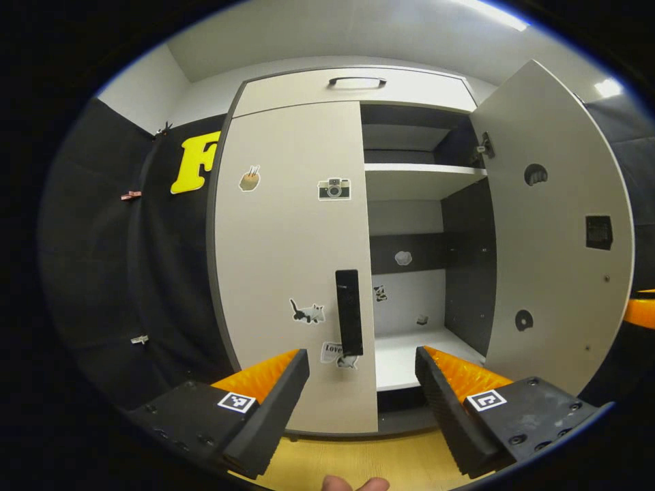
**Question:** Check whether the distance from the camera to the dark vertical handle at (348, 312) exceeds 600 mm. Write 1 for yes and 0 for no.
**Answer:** 0

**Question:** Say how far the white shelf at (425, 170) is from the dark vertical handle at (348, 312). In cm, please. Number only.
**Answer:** 29.9

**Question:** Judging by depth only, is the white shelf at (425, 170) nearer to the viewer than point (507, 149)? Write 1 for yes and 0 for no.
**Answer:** 0

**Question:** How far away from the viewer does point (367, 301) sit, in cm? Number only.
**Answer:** 30.4

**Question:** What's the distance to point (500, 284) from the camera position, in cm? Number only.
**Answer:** 28.3

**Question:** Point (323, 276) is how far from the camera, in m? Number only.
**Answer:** 0.316

